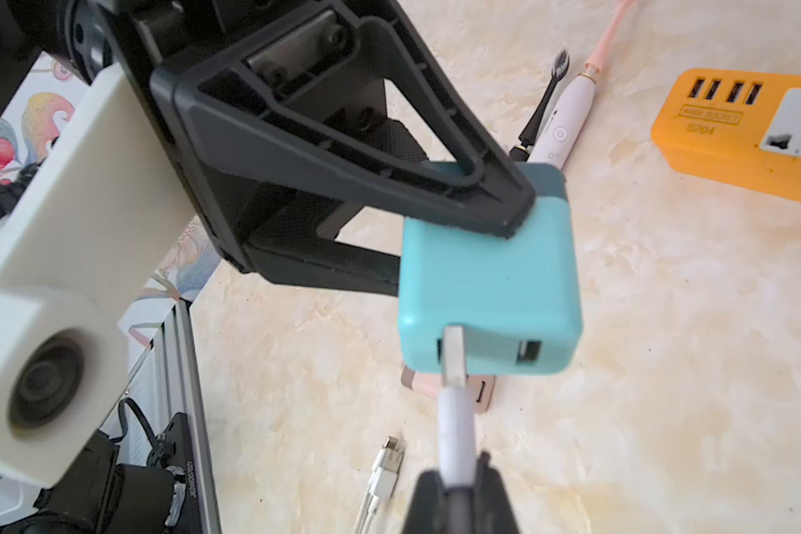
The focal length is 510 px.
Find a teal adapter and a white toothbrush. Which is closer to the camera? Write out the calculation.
Teal adapter: at (490, 285), depth ≈ 10.6 cm
White toothbrush: at (576, 98), depth ≈ 36.4 cm
Compare the depths: 10.6 < 36.4
Closer to the camera: teal adapter
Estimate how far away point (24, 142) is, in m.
0.615
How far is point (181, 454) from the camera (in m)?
0.547
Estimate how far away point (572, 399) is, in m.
0.291
